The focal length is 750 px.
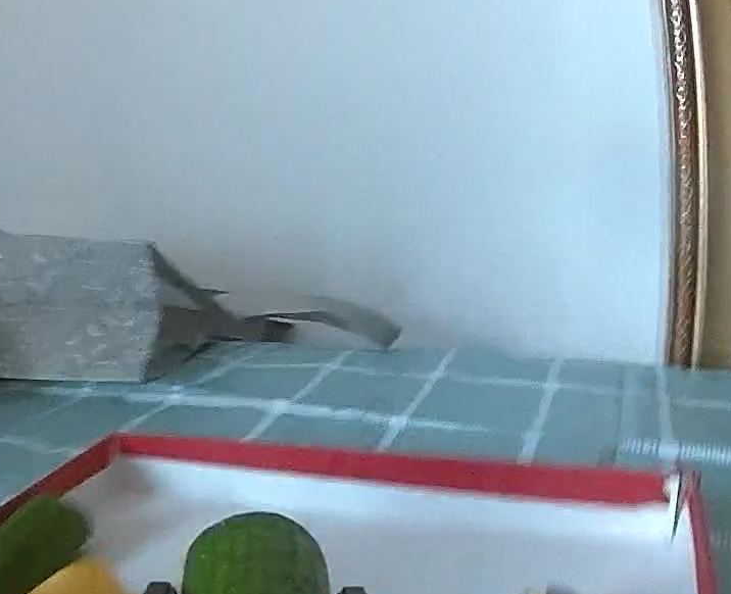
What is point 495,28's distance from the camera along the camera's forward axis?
76.6 centimetres

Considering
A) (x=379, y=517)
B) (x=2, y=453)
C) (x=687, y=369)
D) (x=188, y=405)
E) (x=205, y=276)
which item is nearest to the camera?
(x=379, y=517)

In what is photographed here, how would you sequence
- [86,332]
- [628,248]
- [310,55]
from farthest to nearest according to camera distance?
[310,55] > [628,248] > [86,332]

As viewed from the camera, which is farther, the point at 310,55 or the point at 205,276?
the point at 205,276

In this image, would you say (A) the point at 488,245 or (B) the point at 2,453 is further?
(A) the point at 488,245

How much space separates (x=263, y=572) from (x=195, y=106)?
2.751 ft

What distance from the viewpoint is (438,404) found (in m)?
0.545

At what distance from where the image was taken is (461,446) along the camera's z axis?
18.65 inches

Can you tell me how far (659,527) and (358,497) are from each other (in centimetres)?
15.4

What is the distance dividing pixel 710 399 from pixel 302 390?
0.318 metres

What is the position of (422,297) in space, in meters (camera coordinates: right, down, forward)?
(0.063, 0.000, 0.848)

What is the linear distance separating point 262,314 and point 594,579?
1.590 feet

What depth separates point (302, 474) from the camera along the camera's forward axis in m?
0.393

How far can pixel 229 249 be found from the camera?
0.909 meters

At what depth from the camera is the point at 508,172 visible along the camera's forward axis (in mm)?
794

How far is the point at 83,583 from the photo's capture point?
273 mm

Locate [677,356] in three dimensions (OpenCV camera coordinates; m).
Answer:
(0.292, 0.046, 0.669)

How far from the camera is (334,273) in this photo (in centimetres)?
87.5

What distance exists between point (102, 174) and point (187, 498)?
0.651m

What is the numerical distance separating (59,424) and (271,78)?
48.9cm

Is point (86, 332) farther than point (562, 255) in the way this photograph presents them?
No

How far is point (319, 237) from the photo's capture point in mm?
873

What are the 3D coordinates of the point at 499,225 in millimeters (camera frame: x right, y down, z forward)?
(144, -79, 808)
